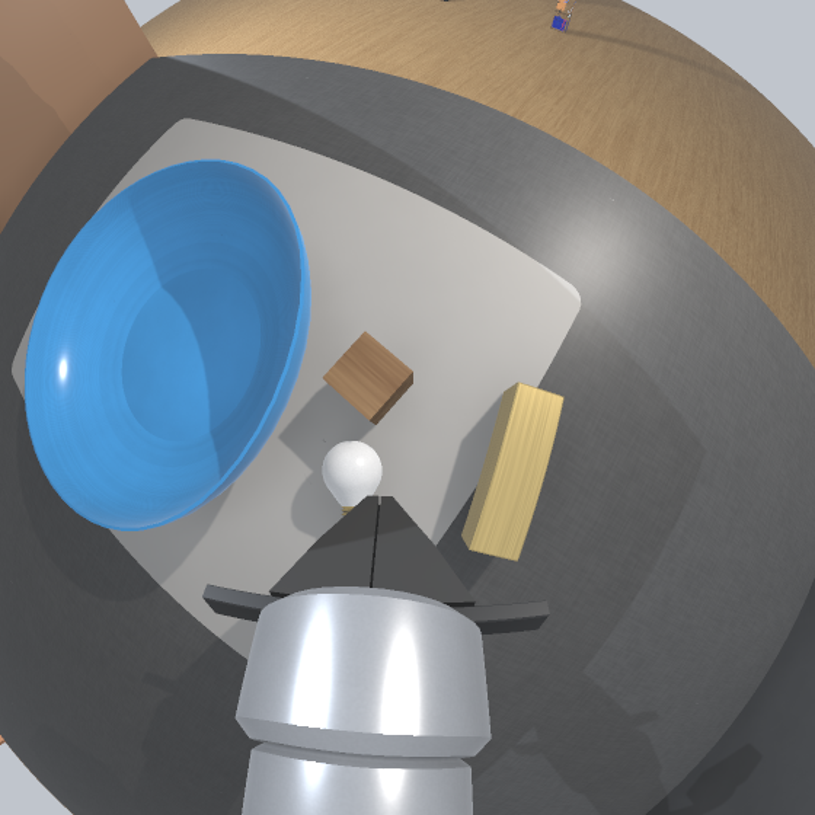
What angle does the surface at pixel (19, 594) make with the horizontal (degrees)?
0
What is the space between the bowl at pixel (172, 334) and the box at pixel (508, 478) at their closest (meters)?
0.102
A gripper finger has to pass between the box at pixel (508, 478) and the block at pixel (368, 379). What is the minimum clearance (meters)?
0.052
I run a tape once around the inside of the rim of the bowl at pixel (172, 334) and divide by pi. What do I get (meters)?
0.213
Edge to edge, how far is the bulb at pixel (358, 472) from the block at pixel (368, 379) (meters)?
0.012
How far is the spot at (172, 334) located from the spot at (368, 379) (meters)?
0.152
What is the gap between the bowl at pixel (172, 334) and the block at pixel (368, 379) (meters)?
0.013
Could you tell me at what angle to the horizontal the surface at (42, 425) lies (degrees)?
82
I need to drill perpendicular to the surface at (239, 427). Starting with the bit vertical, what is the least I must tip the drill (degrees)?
34
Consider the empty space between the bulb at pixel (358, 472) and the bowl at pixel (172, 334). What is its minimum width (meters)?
0.031
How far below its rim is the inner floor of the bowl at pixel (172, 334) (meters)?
0.063
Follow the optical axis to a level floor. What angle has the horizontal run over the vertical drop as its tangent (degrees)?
7
